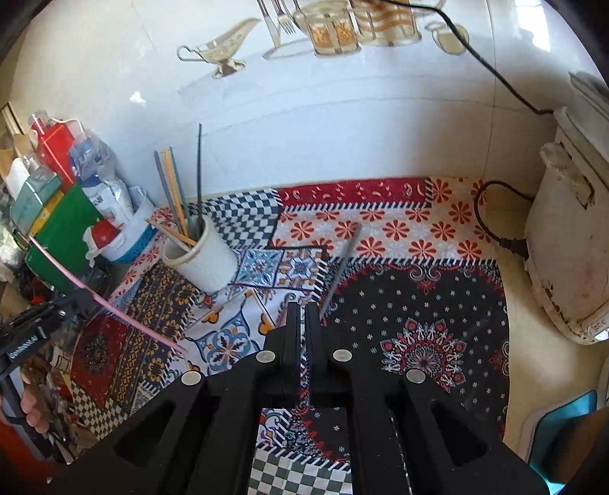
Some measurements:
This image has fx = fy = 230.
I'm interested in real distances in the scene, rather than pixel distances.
Input: How much distance lies between point [211, 178] and point [281, 401], point to point? Tell me briefly.
Output: ~43.0 centimetres
Input: Is point [436, 373] in excess of 30 centimetres from the lens? Write 1 for yes and 0 for no.
Output: 0
Input: Depth reading at point [453, 90]? Tell me briefly.
Output: Roughly 18.5 centimetres.
Input: Which would the camera see as farther away: point [211, 178] or point [281, 401]? Tell me briefly.
Output: I think point [211, 178].
Input: Between point [490, 221] and point [304, 274], what's the distance? Tell me briefly.
Output: About 30.1 centimetres, straight-line.
Input: Depth reading at point [246, 152]? Tell me briefly.
Output: 35.0 centimetres.
